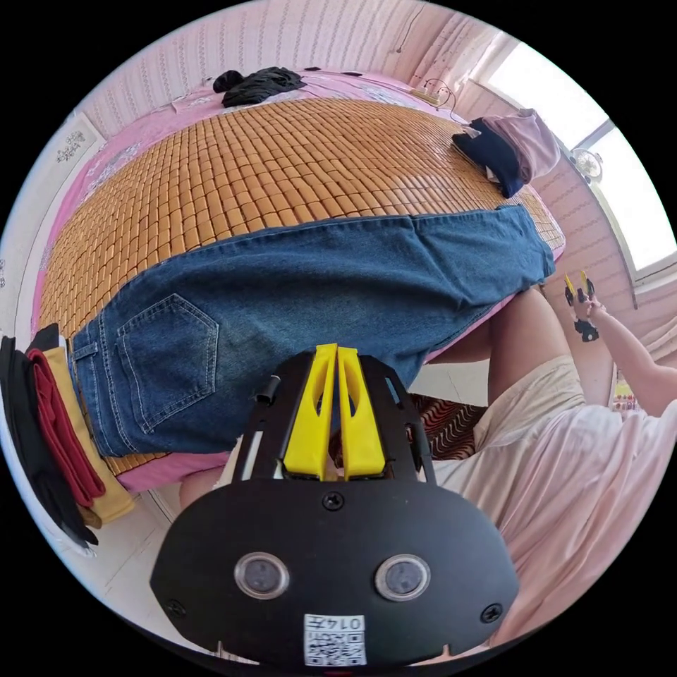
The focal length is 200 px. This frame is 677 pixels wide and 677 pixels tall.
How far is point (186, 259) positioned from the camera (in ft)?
0.76

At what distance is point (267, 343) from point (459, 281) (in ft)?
1.17

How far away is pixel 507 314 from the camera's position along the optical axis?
44.3cm

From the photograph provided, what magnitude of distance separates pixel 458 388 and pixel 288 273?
1310mm

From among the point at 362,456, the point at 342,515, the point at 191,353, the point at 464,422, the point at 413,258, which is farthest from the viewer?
the point at 464,422

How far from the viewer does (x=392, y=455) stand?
0.208 ft

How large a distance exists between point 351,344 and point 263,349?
0.387ft

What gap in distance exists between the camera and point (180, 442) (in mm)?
215

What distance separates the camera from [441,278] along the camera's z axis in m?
0.32

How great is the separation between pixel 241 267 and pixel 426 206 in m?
0.42

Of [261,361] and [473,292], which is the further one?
[473,292]

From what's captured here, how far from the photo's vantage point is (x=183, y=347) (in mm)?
224

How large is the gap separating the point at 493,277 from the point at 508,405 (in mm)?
285

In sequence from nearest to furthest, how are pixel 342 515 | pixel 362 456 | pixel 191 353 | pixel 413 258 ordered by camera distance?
pixel 342 515 → pixel 362 456 → pixel 191 353 → pixel 413 258

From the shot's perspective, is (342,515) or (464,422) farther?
(464,422)

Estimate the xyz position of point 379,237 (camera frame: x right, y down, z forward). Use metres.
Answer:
(0.063, -0.186, 0.309)

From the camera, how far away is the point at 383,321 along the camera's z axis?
11.48 inches

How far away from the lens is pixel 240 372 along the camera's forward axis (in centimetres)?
23.9

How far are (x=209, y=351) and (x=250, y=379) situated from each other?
7.0 cm

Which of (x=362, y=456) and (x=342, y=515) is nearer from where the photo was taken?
(x=342, y=515)

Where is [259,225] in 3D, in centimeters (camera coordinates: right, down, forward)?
(-14.0, -20.3, 28.3)

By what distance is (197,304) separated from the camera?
0.23 m

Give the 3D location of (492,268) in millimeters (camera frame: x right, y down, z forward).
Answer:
(352, -180, 364)
